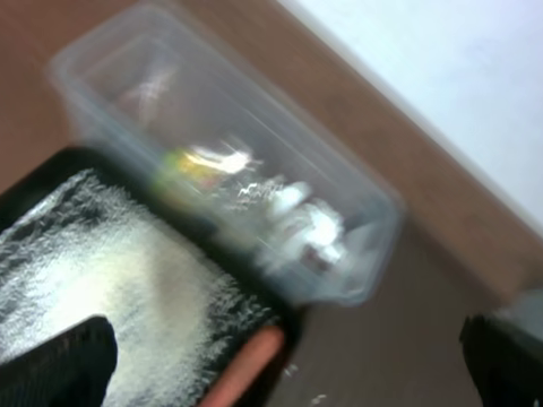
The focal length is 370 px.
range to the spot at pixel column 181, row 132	16.3 inches
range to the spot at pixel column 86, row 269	12.8 inches
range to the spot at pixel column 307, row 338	15.2 inches
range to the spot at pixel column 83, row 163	13.5 inches
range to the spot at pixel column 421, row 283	19.1 inches
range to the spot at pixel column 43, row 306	11.9 inches
